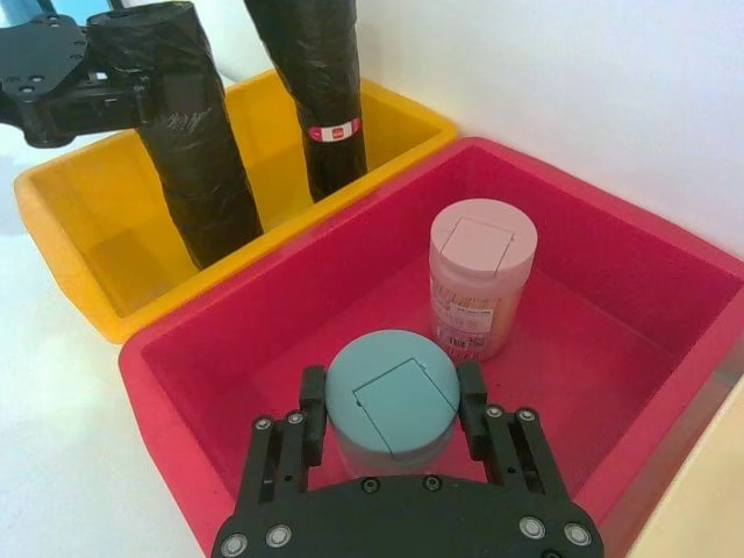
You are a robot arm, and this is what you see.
Query: Test: the blue-lidded jar at (390, 390) width greater than 73 millimeters? Answer in JSON.
Result: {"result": false}
Query: The pink-lidded jar at (479, 273), length end to end in mm? Answer in JSON.
Result: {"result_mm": 88}
Query: Depth reading at the pink-lidded jar at (479, 273) in mm? Answer in JSON.
Result: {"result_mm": 201}
Query: What's the actual width across the pink-lidded jar at (479, 273) in mm? Answer in JSON.
Result: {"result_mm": 46}
Query: How far back from the lens is the blue-lidded jar at (390, 390) in mm? Answer in JSON.
Result: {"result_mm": 156}
Query: Need depth of the bag at (180, 140) from the camera. (in mm) Answer in JSON.
Result: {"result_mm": 233}
